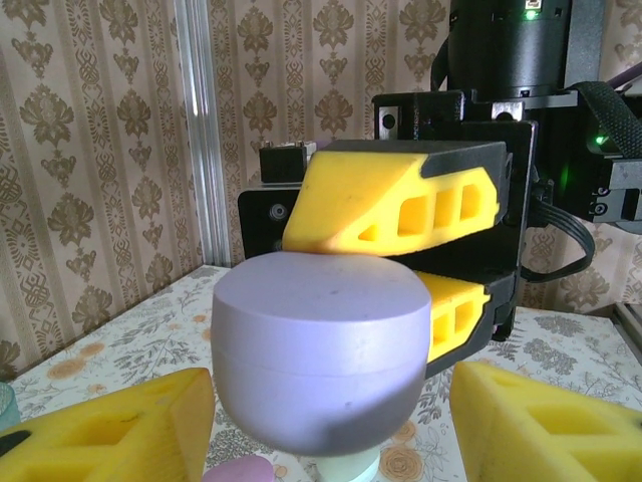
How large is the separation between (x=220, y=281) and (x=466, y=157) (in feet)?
0.241

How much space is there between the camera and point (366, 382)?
2.47 inches

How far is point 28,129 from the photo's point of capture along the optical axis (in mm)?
465

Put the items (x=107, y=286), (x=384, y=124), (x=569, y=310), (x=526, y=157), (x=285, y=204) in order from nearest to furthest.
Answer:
(x=526, y=157)
(x=384, y=124)
(x=285, y=204)
(x=107, y=286)
(x=569, y=310)

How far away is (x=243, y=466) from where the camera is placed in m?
0.311

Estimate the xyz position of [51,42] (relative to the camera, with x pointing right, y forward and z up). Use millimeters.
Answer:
(-339, 481, 247)

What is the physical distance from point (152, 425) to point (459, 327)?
0.312 feet

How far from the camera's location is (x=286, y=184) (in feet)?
0.635

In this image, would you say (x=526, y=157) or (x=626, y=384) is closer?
(x=526, y=157)

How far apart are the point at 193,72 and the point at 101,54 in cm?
18.0

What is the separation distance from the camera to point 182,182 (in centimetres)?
73.1

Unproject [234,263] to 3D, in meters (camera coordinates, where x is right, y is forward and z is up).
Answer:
(-0.193, 0.835, -0.047)

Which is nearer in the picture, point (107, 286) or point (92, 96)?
point (92, 96)

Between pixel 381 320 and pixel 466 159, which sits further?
pixel 466 159

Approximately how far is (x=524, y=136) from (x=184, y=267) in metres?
0.722

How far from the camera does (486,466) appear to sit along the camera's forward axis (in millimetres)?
78

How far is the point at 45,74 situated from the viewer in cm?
47.8

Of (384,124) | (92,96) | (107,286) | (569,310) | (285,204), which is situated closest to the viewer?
(384,124)

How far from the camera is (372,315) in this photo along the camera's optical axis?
0.205ft

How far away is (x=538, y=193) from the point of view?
0.573 ft

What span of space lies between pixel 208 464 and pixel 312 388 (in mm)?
346

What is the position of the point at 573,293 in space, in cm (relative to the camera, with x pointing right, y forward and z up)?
(40.4, 62.9, -8.4)

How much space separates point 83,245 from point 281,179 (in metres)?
0.477
